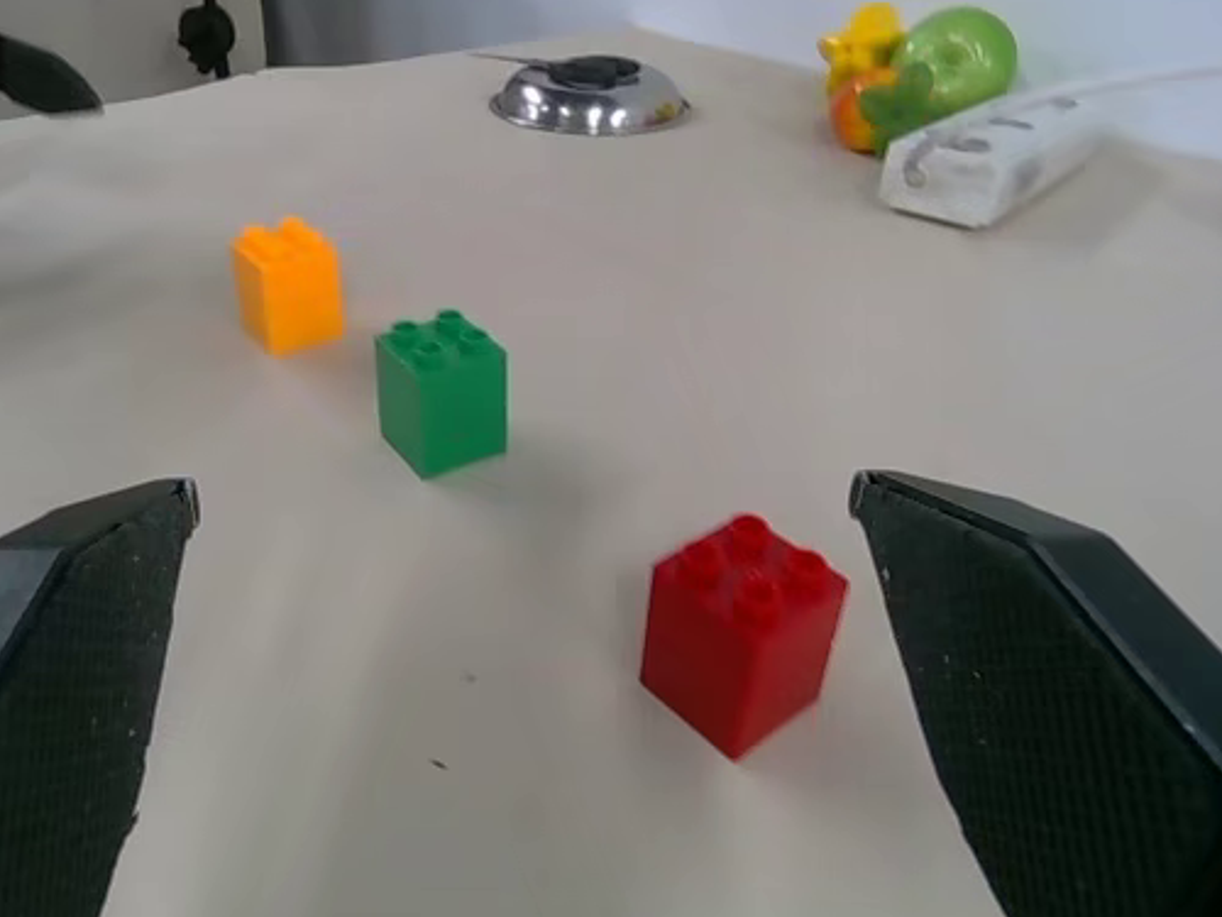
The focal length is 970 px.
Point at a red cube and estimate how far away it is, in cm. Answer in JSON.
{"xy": [744, 634], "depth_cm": 20.5}
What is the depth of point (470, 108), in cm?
69.0
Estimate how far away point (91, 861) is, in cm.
7.3
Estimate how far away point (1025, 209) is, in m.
0.512
